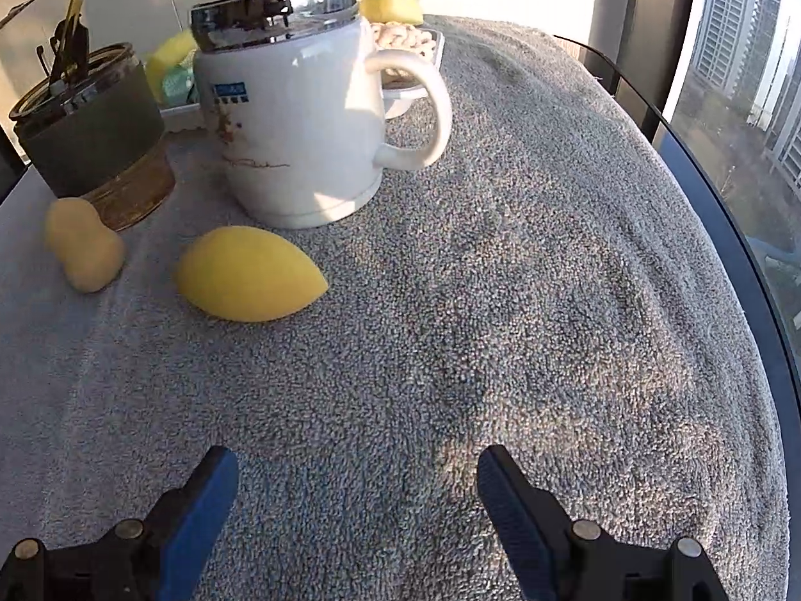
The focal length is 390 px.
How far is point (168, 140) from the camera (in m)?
0.271
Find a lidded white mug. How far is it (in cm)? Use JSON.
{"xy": [304, 115], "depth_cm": 13.8}
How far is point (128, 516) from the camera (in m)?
0.126
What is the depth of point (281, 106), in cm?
13.2
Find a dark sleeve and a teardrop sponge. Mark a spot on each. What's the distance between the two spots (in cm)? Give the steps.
Dark sleeve: at (93, 125), depth ≈ 14.7 cm
Teardrop sponge: at (250, 273), depth ≈ 14.0 cm
Gap across the image ≈ 13.3 cm
Depth gap = 14.7 − 14.0 = 0.7 cm
Distance = √(gap across the image² + depth gap²) = √(13.3² + 0.7²) = 13.3 cm
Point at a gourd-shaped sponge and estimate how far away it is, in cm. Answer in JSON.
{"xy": [84, 245], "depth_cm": 16.6}
